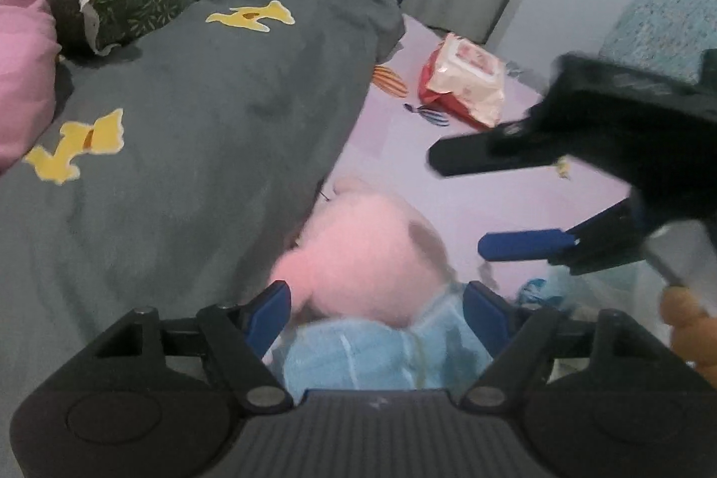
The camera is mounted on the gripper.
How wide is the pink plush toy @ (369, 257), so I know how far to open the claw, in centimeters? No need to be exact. 8 cm
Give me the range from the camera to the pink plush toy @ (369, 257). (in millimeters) 185 mm
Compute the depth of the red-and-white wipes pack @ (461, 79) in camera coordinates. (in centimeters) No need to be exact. 44 cm
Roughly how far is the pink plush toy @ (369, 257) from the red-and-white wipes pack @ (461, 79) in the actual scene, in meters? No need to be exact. 0.33 m
